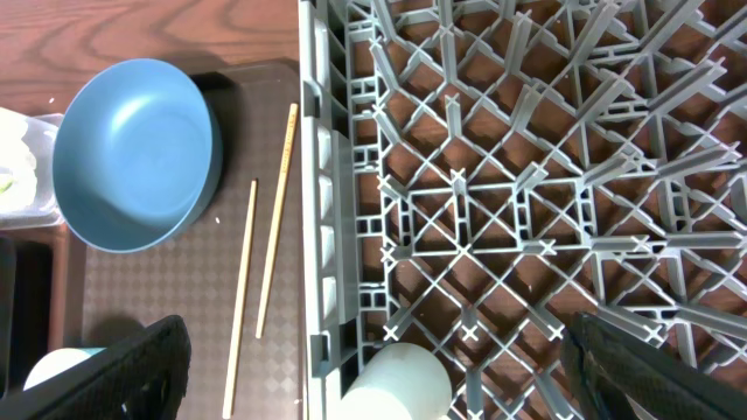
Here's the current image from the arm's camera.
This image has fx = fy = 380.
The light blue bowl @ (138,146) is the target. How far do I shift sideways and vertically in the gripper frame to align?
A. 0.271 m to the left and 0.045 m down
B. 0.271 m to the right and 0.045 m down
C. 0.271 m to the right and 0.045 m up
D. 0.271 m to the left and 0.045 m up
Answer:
A. 0.271 m to the left and 0.045 m down
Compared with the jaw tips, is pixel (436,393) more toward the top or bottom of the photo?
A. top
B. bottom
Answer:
B. bottom
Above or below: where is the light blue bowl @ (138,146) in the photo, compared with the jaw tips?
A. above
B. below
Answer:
A. above
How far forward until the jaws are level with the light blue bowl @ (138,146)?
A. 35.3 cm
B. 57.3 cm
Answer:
A. 35.3 cm
